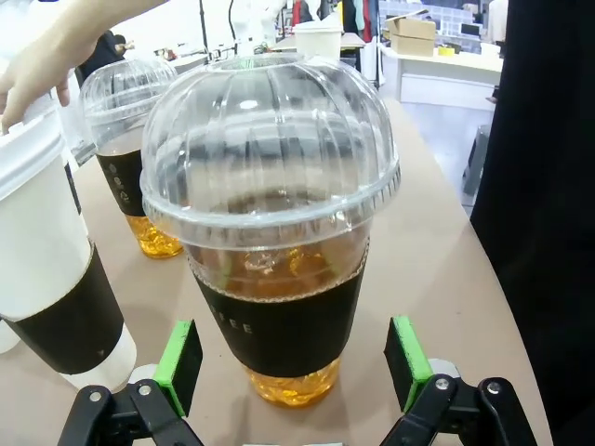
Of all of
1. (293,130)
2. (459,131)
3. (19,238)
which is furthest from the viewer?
(459,131)

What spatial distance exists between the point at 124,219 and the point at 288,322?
0.322 meters

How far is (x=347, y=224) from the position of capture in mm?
89

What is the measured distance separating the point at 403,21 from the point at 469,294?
1.521 metres

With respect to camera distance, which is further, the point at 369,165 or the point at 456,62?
the point at 456,62

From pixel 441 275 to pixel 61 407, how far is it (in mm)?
313

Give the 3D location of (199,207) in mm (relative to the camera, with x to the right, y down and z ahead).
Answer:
(-26, -6, 87)

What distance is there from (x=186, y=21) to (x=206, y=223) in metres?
2.590

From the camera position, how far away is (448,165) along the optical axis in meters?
2.342

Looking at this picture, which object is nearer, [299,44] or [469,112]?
[299,44]

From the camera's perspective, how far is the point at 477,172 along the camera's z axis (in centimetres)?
190.3

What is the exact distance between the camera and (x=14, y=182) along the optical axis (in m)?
0.100

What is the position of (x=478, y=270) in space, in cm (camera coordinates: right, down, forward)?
(15.6, 3.5, 26.4)

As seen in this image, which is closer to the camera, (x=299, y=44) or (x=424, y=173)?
(x=424, y=173)

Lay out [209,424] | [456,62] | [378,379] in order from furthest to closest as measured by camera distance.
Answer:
[456,62]
[378,379]
[209,424]

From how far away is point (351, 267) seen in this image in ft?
0.370

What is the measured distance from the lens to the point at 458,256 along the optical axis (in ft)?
0.917

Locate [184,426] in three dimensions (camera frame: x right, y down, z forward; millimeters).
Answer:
(-30, 51, 74)

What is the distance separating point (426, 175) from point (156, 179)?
0.376 metres

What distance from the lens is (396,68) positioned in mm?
1544

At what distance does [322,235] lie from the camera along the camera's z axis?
0.087 metres

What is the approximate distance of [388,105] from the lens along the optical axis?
65.6 centimetres

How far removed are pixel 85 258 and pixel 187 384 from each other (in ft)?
0.323
